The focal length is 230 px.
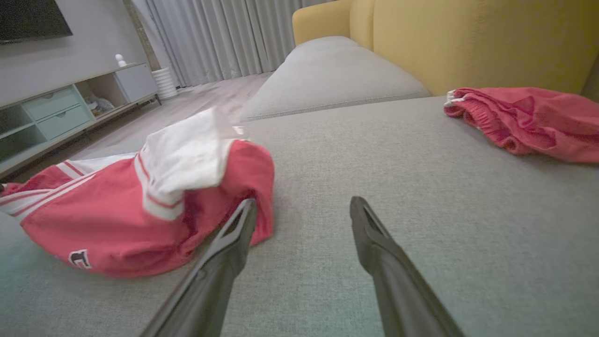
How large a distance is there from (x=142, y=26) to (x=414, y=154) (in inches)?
149.58

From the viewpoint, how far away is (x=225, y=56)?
350.3 cm

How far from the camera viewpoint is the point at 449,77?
22.32 inches

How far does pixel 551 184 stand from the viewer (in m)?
0.195

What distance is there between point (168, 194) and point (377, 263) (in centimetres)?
15.8

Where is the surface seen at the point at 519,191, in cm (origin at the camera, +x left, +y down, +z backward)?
(-19.3, 0.3, -19.6)

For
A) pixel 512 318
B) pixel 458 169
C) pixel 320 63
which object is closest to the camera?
pixel 512 318

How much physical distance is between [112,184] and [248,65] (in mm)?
3874

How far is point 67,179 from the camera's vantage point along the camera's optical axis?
26.6 cm

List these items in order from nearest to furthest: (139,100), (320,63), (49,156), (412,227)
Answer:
1. (412,227)
2. (320,63)
3. (49,156)
4. (139,100)

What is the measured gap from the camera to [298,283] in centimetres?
17.1

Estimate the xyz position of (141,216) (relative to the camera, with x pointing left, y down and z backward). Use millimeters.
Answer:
(131, 24, -188)

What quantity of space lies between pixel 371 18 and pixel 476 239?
1.682 m

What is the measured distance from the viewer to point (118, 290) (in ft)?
0.639

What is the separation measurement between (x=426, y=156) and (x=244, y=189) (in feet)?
0.647

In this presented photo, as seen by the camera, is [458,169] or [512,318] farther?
[458,169]

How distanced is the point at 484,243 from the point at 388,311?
0.152m

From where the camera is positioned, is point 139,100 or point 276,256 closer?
point 276,256

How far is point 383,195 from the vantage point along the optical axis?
217 mm

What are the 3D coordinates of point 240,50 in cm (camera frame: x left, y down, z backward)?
(89.6, -206.8, -343.9)

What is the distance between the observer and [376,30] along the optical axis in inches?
51.44

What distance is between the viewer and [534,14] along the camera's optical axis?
0.420 metres

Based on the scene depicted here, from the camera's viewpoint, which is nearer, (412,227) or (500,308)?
(500,308)
